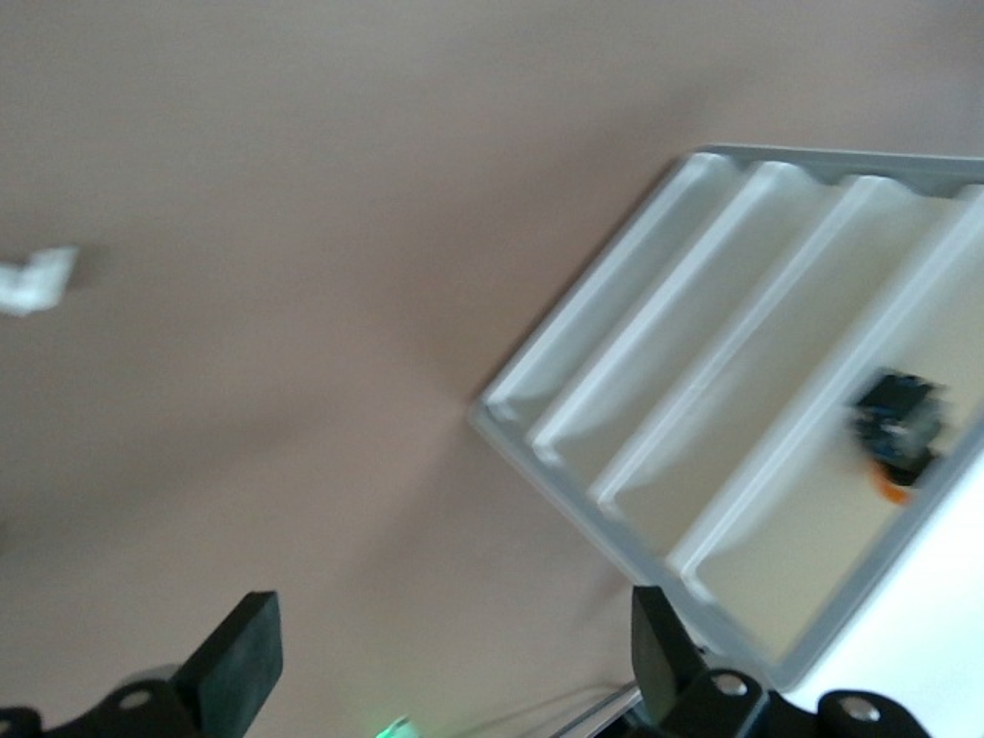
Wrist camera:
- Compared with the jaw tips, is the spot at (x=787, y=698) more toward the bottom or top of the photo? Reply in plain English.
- The spot at (x=787, y=698) is closer to the bottom edge than the jaw tips.
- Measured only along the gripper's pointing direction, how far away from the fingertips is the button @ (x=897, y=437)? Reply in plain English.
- Depth-wise, along the approach, the button @ (x=897, y=437) lies in front of the fingers by 12.0 centimeters.
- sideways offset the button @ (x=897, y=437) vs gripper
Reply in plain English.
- Compared with the fingertips, the button @ (x=897, y=437) sits off to the side by 20.1 centimeters to the right.
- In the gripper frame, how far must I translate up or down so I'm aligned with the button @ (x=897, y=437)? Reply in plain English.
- According to the wrist camera, the button @ (x=897, y=437) sits relative to the claw's center line at 2.2 centimeters up.
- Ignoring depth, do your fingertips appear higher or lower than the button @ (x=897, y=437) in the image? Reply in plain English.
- The fingertips are lower in the image.
